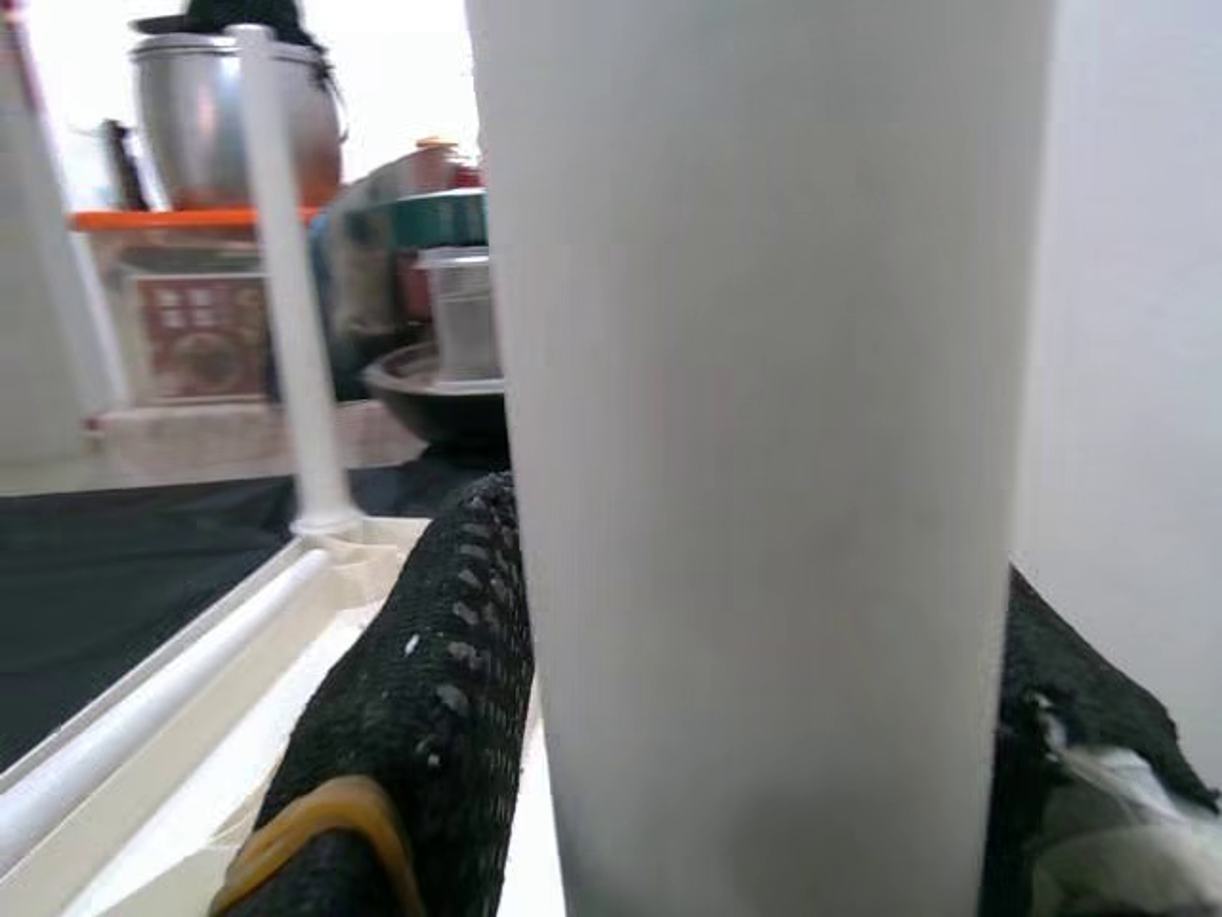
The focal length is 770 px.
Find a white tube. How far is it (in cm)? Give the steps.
Pixel: (764, 461)
Edge pixels: (514, 458), (1016, 458)
Size in the image = 1016 − 514 = 502 px
Physical size ≈ 3.8 cm
Depth = focal length × physical size ÷ size in the image = 770 × 3.8 ÷ 502 = 5.8 cm
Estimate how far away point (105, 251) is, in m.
1.059
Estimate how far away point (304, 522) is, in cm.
61.9
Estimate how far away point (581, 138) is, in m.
0.052
